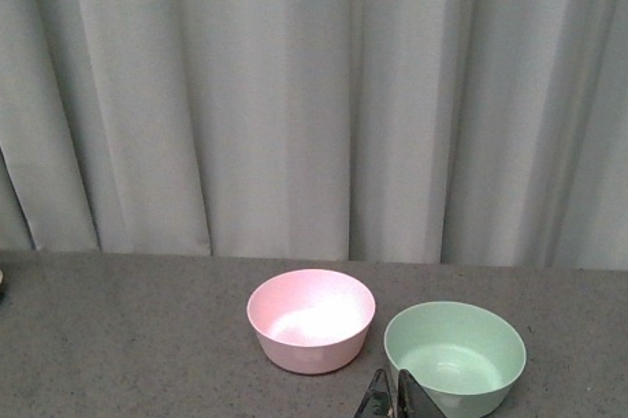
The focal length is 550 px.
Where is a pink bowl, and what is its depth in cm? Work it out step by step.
Location: (309, 316)
Edges: (251, 321), (370, 321)
Size in the image = 370 − 251 = 119 px
Real size ≈ 11.4 cm
Depth = focal length × real size / size in the image = 550 × 11.4 / 119 = 52.7 cm
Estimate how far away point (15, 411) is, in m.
0.465
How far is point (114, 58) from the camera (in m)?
0.538
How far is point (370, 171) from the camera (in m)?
0.636
